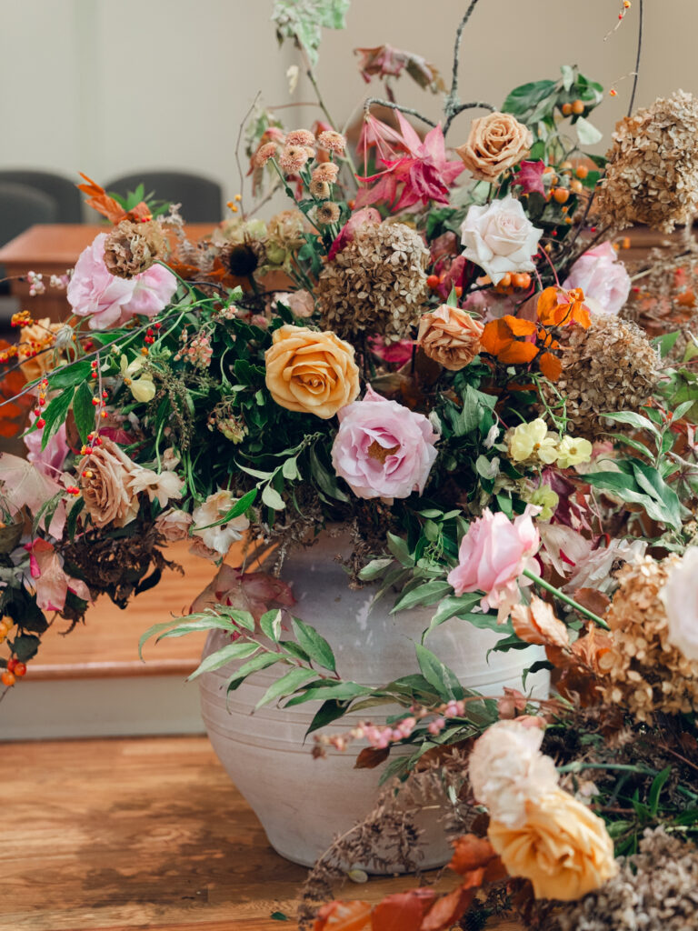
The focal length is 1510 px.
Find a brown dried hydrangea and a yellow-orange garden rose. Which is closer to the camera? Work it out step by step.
Brown dried hydrangea: pixel (605, 372), depth: about 154.8 cm
Yellow-orange garden rose: pixel (556, 847), depth: about 120.7 cm
Depths: 120.7 < 154.8
Closer: yellow-orange garden rose
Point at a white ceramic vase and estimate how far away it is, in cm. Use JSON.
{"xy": [363, 660], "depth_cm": 165.8}
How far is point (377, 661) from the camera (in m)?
1.658
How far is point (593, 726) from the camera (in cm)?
141.6
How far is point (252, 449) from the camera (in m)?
1.620
